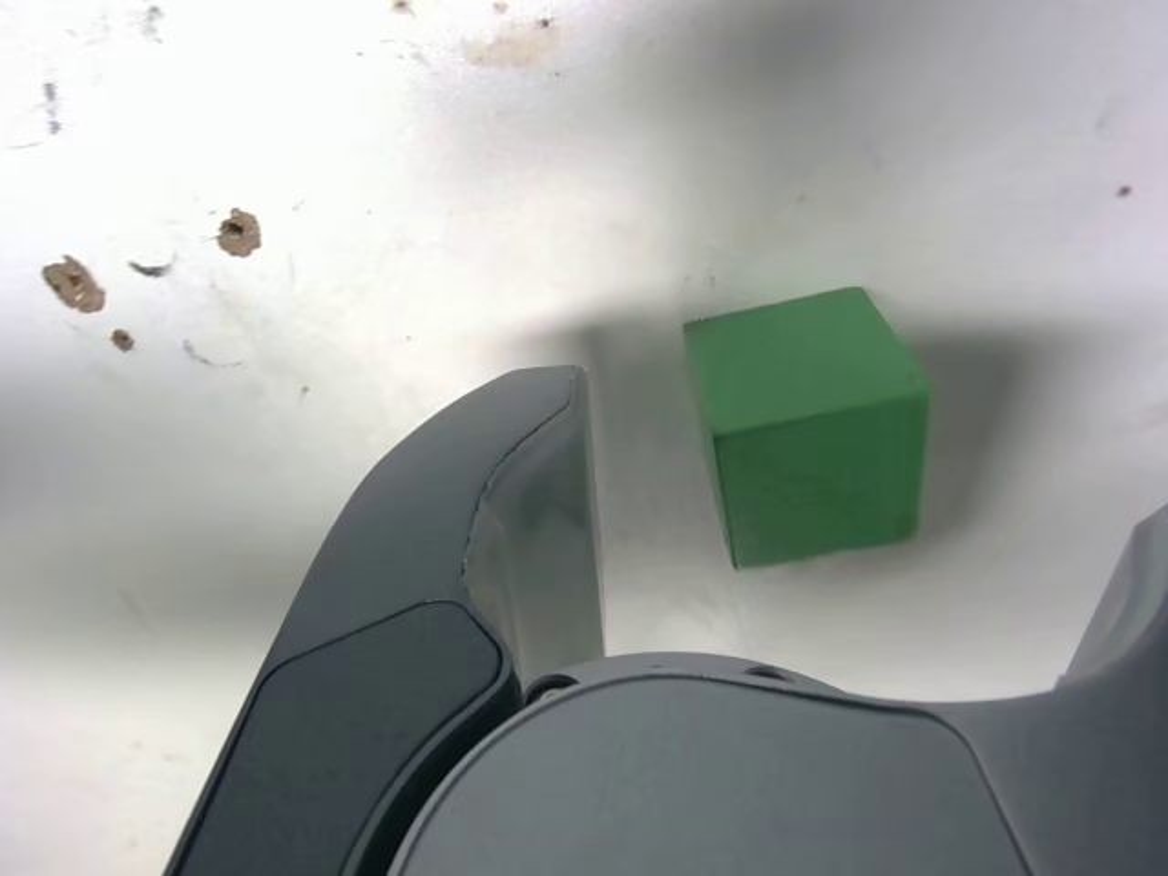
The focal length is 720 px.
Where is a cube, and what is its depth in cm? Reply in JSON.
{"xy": [813, 393], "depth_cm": 13.0}
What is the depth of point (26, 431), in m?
0.175
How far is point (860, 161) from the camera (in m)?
0.137
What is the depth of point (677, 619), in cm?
22.6
